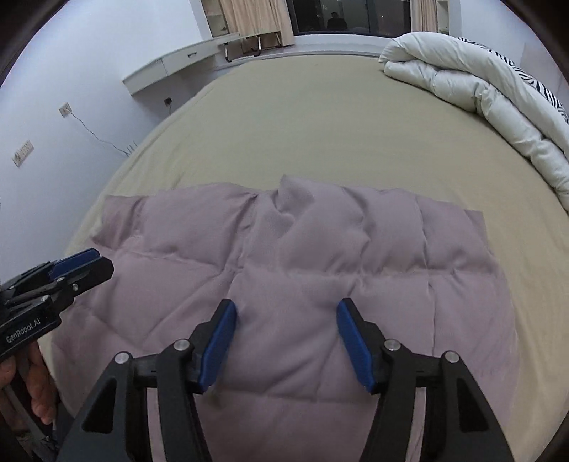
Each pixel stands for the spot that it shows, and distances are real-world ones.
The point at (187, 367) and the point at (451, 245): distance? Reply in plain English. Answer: As the crow flies, the point at (187, 367) to the point at (451, 245) is 8.1 in.
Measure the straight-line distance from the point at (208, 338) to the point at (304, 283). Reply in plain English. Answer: Between the point at (208, 338) and the point at (304, 283), the distance is 3.2 in.
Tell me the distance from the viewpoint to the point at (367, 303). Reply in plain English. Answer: Judging by eye, the point at (367, 303) is 5.3 in from the camera.
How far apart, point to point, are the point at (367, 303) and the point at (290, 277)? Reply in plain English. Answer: Going straight from the point at (367, 303) to the point at (290, 277) covers 2.2 in.
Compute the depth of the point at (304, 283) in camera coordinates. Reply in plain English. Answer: The camera is separated from the point at (304, 283) by 5.9 in.
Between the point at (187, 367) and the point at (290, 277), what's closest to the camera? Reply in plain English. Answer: In the comparison between the point at (187, 367) and the point at (290, 277), the closer to the camera is the point at (187, 367).
